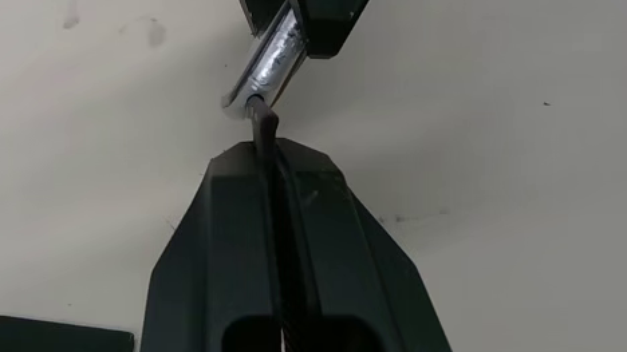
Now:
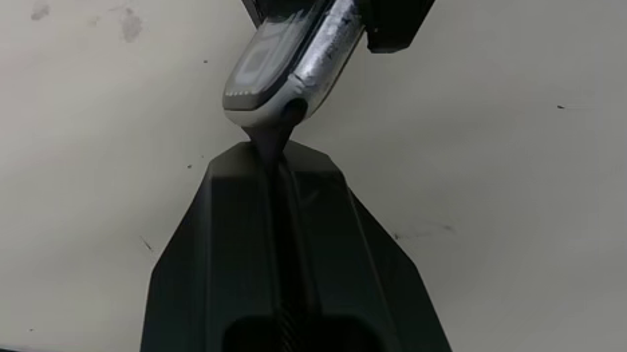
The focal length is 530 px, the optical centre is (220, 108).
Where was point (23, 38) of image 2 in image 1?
[56, 45]
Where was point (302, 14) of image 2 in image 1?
moved
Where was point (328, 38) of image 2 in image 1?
moved
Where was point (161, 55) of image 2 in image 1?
[184, 60]
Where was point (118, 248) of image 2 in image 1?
[146, 232]
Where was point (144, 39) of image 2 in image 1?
[168, 46]
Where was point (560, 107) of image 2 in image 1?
[545, 105]
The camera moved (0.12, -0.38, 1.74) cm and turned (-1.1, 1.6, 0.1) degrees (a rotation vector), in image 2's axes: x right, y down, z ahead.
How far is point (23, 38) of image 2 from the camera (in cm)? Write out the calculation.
Same point in image 1: (56, 45)
Lens distortion: small
Corrected for the turn = (56, 45) rotated by (1.1, -1.6, -0.1) degrees = (39, 34)
Shift in x = 39 − 23 = 16 px
Pixels from centre = 39 − 220 = -181 px
Depth = (focal length × move right − pixels from centre × move ahead) / shift = (530 × 0.12 − (-181) × 1.74) / 16 = (63.6 − (-314.94)) / 16 = 378.54 / 16 = 23.7 cm
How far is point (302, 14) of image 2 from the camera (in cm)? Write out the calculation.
Same point in image 1: it moved, so can't triangulate
Depth by eye ≈ 8.7 cm
